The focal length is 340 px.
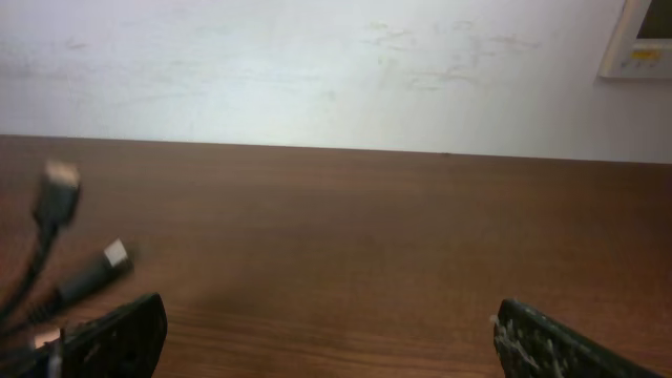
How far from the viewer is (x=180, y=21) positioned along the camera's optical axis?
21.92 inches

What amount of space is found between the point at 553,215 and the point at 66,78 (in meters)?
0.84

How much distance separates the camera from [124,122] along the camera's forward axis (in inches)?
25.88

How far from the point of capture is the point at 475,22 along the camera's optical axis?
1.677ft

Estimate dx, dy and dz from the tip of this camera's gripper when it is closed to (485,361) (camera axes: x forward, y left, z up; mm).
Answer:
(170, -120, -101)

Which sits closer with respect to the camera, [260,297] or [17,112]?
[260,297]

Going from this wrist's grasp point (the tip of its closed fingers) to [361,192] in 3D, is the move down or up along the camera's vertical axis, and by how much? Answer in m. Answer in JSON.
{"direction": "up", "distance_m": 0.029}

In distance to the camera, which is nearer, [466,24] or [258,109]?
[466,24]

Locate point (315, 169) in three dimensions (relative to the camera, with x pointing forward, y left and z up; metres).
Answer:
(0.559, 0.029, 0.031)

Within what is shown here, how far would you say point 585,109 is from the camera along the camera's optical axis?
0.55 meters

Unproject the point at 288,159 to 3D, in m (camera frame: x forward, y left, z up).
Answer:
(0.596, 0.078, 0.051)

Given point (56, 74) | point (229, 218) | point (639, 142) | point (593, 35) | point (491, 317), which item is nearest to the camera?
point (491, 317)

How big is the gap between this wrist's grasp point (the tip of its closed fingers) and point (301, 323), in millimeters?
219

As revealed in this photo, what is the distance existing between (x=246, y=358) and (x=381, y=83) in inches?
18.04

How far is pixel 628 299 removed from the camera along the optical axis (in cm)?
31.8

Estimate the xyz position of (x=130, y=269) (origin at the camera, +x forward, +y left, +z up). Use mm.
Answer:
(355, 212, -85)

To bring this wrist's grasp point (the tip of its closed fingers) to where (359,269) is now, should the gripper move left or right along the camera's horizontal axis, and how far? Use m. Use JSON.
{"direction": "right", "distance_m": 0.028}

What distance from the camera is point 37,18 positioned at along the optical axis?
580 millimetres

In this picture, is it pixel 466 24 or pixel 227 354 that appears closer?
pixel 227 354

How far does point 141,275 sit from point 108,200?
19.2cm

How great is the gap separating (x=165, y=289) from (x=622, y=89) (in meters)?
0.70

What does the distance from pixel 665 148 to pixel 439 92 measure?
392 mm

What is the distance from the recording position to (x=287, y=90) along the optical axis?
0.59 metres

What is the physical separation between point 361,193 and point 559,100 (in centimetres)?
36.5

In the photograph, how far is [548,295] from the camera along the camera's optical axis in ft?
1.06

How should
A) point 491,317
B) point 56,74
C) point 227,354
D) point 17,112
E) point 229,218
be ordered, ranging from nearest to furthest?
point 227,354
point 491,317
point 229,218
point 56,74
point 17,112

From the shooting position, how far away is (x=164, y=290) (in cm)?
32.9
